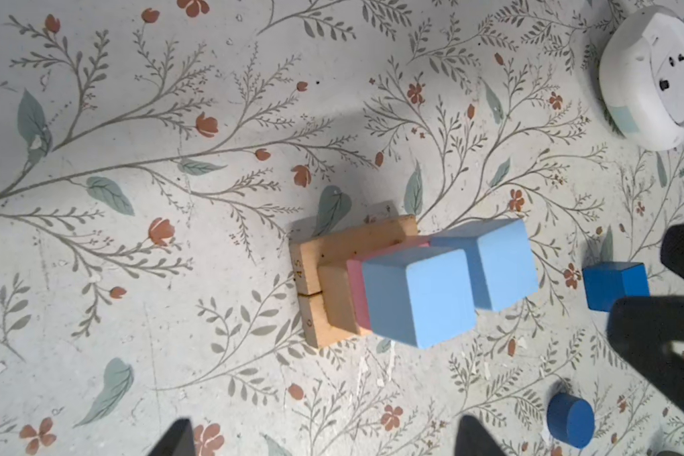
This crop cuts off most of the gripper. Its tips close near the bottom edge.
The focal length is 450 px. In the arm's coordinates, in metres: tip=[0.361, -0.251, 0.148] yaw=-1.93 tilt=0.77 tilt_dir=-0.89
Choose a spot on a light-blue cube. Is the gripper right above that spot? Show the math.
Light-blue cube: pixel (414, 281)
Spot straight below the gripper: (193, 351)
Error right in the picture ≈ 0.059 m
Error up in the picture ≈ 0.031 m
Picture right, in the arm's axes = (cos(yaw), sin(yaw)) = (cos(-1.93), sin(-1.93)) = (-0.352, -0.936)
Picture up, in the arm's axes = (-sin(yaw), cos(yaw)) = (0.936, -0.352)
Move = error right × picture right + error up × picture up = 0.059 × (-0.352, -0.936) + 0.031 × (0.936, -0.352) = (0.008, -0.066) m
New position = tip + move = (0.361, -0.251) + (0.008, -0.066) = (0.369, -0.317) m
Distance to move = √(0.008² + (-0.066)²) = 0.066 m
Lined up (within 0.02 m)? 0.066 ≥ 0.02, so no
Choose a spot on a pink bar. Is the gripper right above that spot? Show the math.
Pink bar: pixel (352, 273)
Spot straight below the gripper: (193, 351)
Error right in the picture ≈ 0.057 m
Error up in the picture ≈ 0.033 m
Picture right, in the arm's axes = (cos(yaw), sin(yaw)) = (cos(-1.93), sin(-1.93)) = (-0.352, -0.936)
Picture up, in the arm's axes = (-sin(yaw), cos(yaw)) = (0.936, -0.352)
Move = error right × picture right + error up × picture up = 0.057 × (-0.352, -0.936) + 0.033 × (0.936, -0.352) = (0.011, -0.065) m
New position = tip + move = (0.361, -0.251) + (0.011, -0.065) = (0.372, -0.316) m
Distance to move = √(0.011² + (-0.065)²) = 0.066 m
Lined up (within 0.02 m)? 0.066 ≥ 0.02, so no
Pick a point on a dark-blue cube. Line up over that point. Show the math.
Dark-blue cube: pixel (611, 281)
Spot straight below the gripper: (193, 351)
Error right in the picture ≈ 0.292 m
Error up in the picture ≈ 0.027 m
Picture right, in the arm's axes = (cos(yaw), sin(yaw)) = (cos(-1.93), sin(-1.93)) = (-0.352, -0.936)
Picture up, in the arm's axes = (-sin(yaw), cos(yaw)) = (0.936, -0.352)
Move = error right × picture right + error up × picture up = 0.292 × (-0.352, -0.936) + 0.027 × (0.936, -0.352) = (-0.078, -0.283) m
New position = tip + move = (0.361, -0.251) + (-0.078, -0.283) = (0.283, -0.534) m
Distance to move = √((-0.078)² + (-0.283)²) = 0.294 m
Lined up to begin with (within 0.02 m)? 0.294 ≥ 0.02, so no
